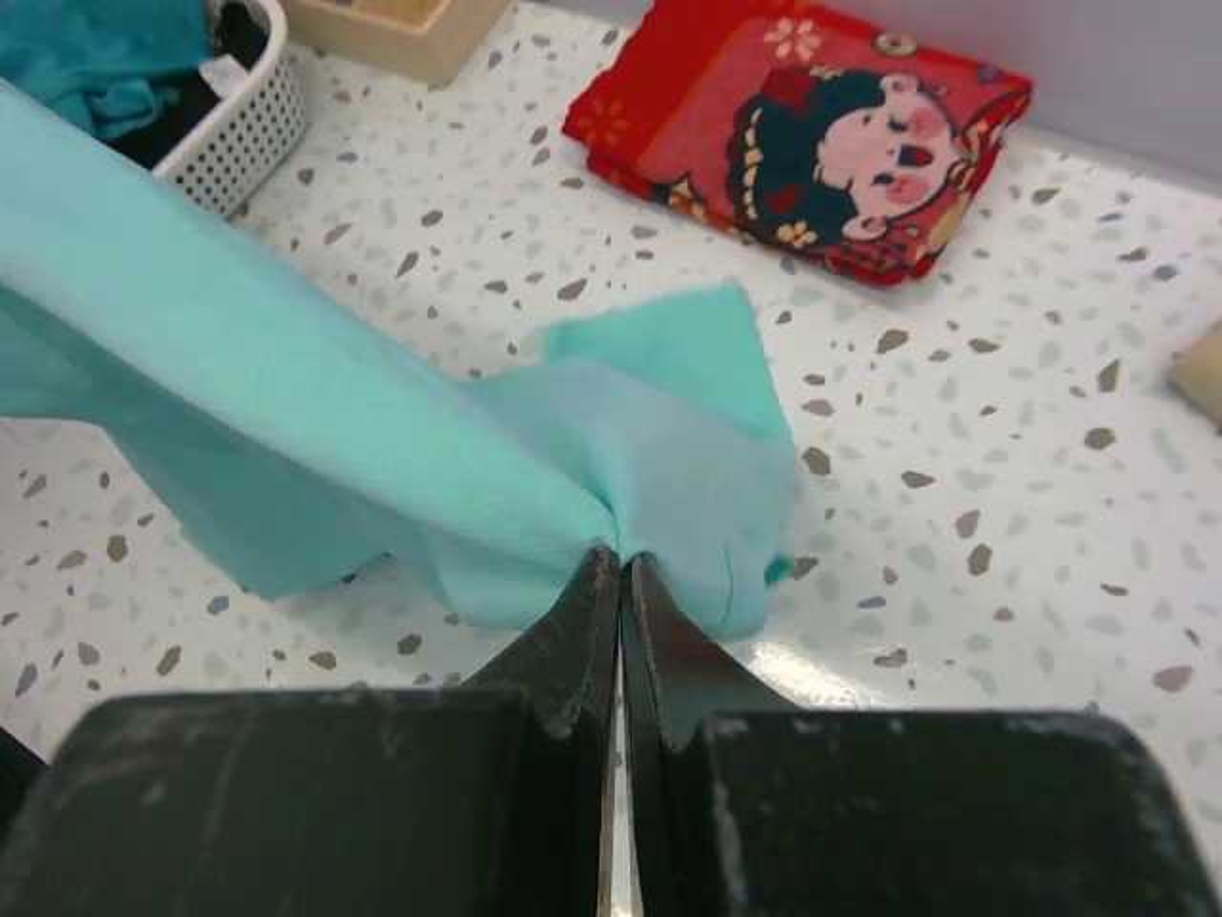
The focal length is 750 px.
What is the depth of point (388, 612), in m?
0.483
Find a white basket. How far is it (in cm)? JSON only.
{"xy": [218, 163], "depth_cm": 57.0}
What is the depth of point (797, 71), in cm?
53.6
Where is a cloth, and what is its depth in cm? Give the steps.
Location: (795, 125)
Endpoints: (617, 61), (975, 190)
Size in pixels = √((975 − 617)² + (190 − 61)²) = 381 px
Physical size ≈ 27.7 cm
Depth = focal length × physical size / size in pixels = 750 × 27.7 / 381 = 54.5 cm
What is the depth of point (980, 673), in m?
0.425
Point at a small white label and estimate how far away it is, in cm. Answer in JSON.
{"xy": [222, 71], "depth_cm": 57.8}
